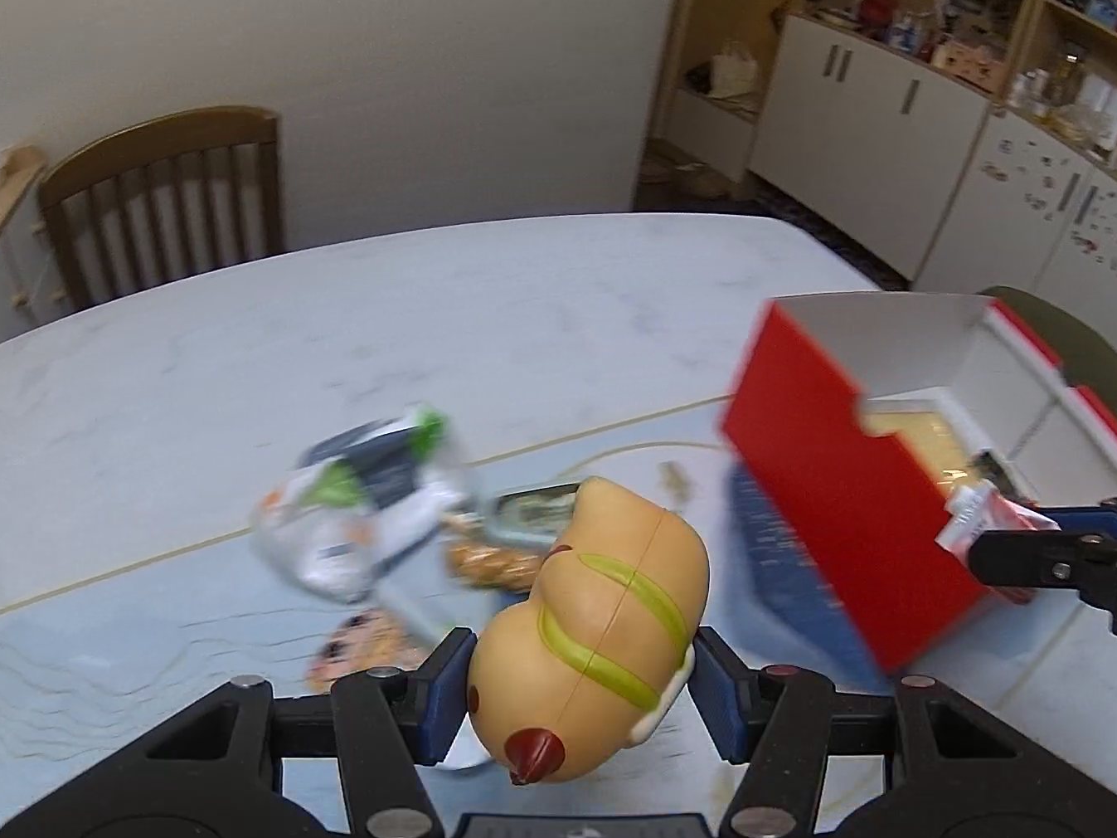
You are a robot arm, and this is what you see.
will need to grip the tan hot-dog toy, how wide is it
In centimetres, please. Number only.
4.0
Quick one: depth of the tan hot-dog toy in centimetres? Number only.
12.4
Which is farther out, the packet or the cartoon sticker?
cartoon sticker
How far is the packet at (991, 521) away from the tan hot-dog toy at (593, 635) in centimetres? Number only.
16.5
